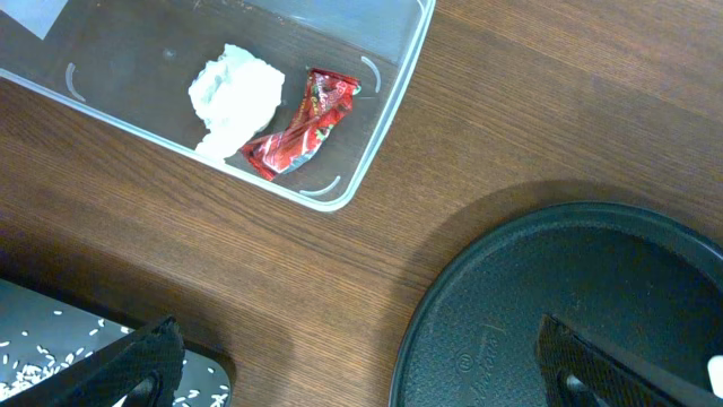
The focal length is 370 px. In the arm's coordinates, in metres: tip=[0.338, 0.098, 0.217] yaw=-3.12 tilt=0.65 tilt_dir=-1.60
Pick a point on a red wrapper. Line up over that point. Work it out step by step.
Red wrapper: pixel (277, 153)
Where the gripper would land: (349, 294)
Offset right in the picture: about -0.061 m
Offset up in the picture: about 0.112 m
Picture right, in the arm's axes = (cos(yaw), sin(yaw)) = (cos(-3.12), sin(-3.12)) = (-1.000, -0.022)
Picture up, in the arm's axes = (-sin(yaw), cos(yaw)) = (0.022, -1.000)
Move = offset right * picture right + offset up * picture up = -0.061 * (-1.000, -0.022) + 0.112 * (0.022, -1.000) = (0.063, -0.111) m
Goal = tip + move = (0.338, 0.098) + (0.063, -0.111) = (0.401, -0.013) m
Distance to move = sqrt(0.063^2 + (-0.111)^2) = 0.128 m
Lined up before moving (within 0.02 m)? 0.128 >= 0.02, so no
